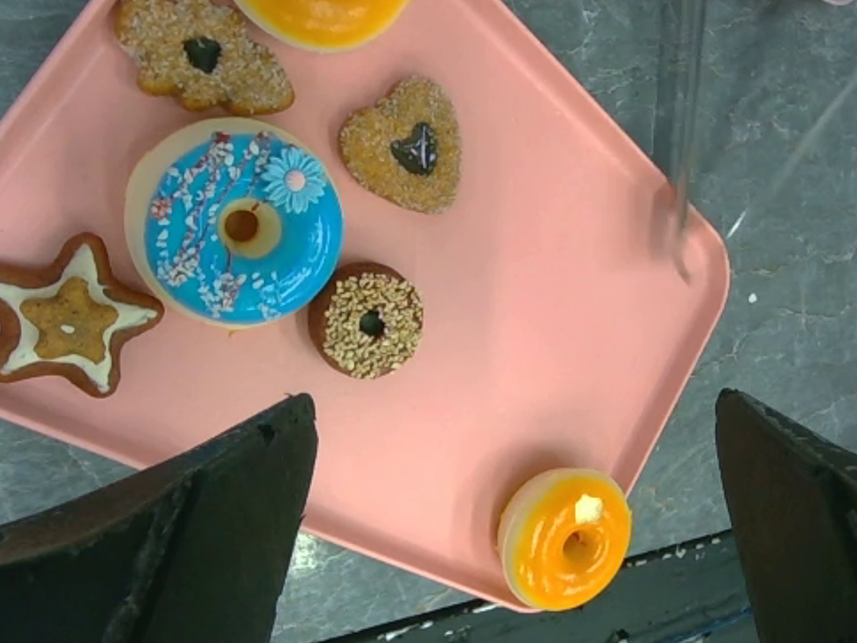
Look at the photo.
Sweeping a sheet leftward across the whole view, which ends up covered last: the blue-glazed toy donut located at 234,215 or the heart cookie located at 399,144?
the blue-glazed toy donut
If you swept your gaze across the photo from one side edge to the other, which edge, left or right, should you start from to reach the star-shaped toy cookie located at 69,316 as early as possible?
left
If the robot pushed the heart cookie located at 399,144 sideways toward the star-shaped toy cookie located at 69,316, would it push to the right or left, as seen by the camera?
left
